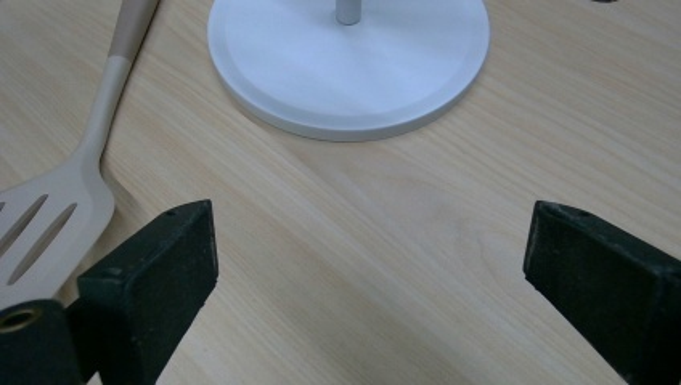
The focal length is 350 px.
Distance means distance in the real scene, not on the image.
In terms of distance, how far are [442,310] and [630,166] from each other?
0.156 metres

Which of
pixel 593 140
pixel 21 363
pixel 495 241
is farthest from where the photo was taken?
pixel 593 140

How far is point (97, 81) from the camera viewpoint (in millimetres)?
249

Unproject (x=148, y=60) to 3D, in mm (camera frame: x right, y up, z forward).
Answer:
(-141, 99, 257)

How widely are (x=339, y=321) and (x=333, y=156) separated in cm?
9.9

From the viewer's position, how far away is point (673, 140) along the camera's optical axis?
22.6 cm

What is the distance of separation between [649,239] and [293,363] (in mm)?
210

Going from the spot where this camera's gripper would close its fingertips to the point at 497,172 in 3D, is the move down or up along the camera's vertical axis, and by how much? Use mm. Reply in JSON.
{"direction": "up", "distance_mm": 21}

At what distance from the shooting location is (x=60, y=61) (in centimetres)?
25.7

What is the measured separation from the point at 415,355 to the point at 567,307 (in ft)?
0.352

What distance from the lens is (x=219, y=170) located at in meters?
0.217

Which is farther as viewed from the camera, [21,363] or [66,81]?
[66,81]

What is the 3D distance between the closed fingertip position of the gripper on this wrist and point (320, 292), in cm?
8.8

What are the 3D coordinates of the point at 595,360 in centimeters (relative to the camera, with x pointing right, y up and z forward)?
(12.8, -8.3, 17.2)

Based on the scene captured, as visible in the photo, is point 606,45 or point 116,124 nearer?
point 116,124

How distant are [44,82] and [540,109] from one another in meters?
0.350

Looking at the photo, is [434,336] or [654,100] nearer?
[434,336]

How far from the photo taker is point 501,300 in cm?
18.4

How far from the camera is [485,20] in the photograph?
25.5cm

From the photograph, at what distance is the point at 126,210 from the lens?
0.206 metres

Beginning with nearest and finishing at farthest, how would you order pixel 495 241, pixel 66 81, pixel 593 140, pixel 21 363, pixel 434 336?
pixel 21 363
pixel 434 336
pixel 495 241
pixel 593 140
pixel 66 81

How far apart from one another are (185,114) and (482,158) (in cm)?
19.8

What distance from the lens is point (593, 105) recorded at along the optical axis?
238 millimetres

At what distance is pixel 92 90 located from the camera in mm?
245

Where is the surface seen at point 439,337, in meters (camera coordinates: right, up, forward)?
(0.051, -0.073, 0.176)

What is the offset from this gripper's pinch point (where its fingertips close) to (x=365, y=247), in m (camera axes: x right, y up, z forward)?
(0.006, -0.022, 0.084)

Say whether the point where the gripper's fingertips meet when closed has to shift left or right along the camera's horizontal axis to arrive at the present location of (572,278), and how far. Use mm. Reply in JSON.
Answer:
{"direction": "right", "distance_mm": 45}
